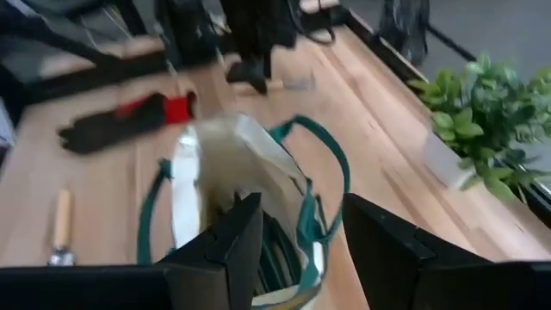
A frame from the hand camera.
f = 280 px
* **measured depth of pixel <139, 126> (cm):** 50.0
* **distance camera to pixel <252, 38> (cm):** 43.9
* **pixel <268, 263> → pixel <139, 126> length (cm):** 34.8
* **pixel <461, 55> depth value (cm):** 202.0
